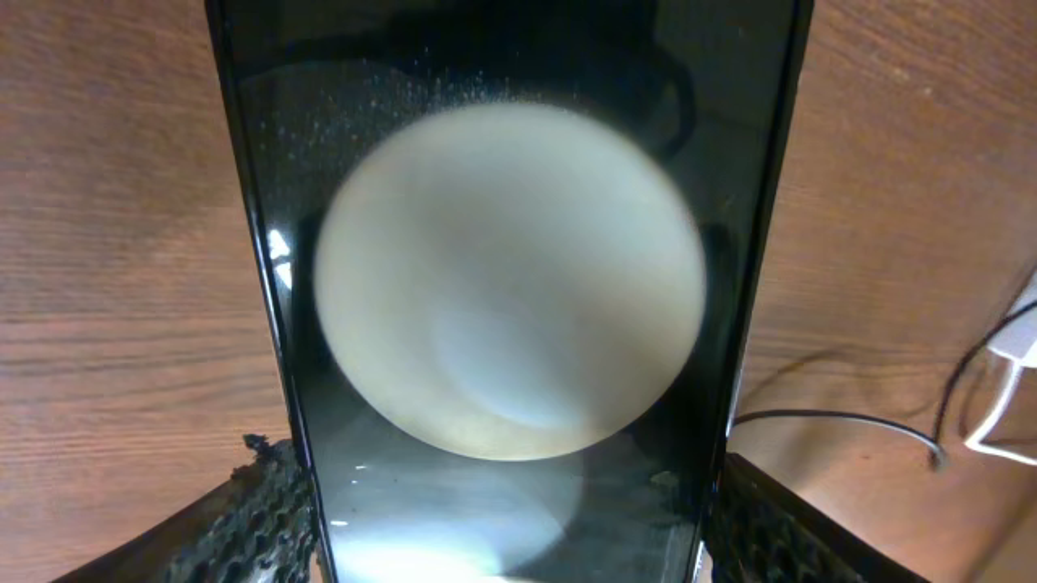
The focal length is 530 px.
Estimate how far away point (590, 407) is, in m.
0.084
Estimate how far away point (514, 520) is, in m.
0.094
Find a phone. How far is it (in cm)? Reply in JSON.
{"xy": [341, 67], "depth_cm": 6.7}
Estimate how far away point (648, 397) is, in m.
0.084
